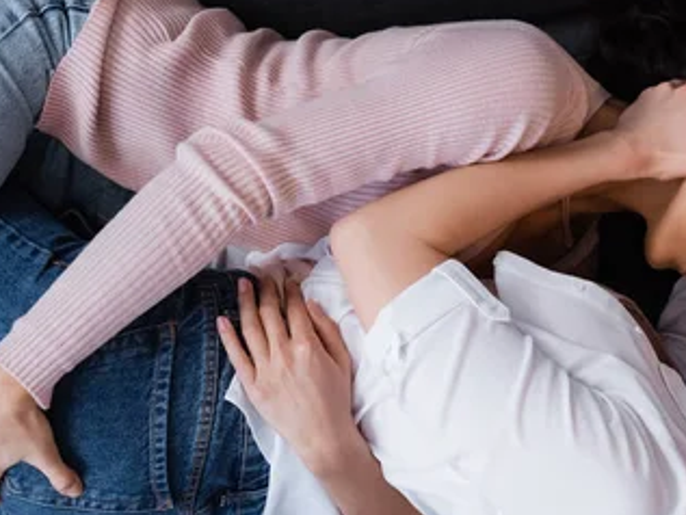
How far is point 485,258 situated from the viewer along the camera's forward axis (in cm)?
124

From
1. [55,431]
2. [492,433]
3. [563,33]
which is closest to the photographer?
[492,433]

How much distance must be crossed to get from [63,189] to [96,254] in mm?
313

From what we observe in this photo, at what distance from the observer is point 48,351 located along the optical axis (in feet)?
3.57

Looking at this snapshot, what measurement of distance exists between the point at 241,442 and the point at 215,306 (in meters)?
0.15

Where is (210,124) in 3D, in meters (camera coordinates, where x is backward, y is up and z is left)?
(-1.21, 0.14, 0.14)

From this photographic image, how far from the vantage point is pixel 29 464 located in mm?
1156

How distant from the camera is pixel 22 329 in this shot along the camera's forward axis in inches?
43.2

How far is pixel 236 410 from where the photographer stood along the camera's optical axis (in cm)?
118

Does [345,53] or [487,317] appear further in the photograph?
[345,53]

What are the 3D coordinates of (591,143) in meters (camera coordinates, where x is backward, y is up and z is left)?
(-1.14, 0.12, -0.25)

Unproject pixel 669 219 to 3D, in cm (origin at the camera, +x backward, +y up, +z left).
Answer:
(-119, 4, -35)

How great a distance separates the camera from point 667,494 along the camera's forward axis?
99 centimetres

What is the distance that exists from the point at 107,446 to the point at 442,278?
0.38 metres

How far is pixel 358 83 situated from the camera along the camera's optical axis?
116cm

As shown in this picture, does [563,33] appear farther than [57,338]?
Yes

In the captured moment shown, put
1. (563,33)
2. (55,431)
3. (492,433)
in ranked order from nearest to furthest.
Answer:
(492,433), (55,431), (563,33)

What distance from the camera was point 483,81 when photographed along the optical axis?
3.48 ft

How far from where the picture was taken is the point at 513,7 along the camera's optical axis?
1384mm

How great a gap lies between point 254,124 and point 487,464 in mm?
384

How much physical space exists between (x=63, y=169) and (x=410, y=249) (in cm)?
49

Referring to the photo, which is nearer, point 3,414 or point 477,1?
point 3,414

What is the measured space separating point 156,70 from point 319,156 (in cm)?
23
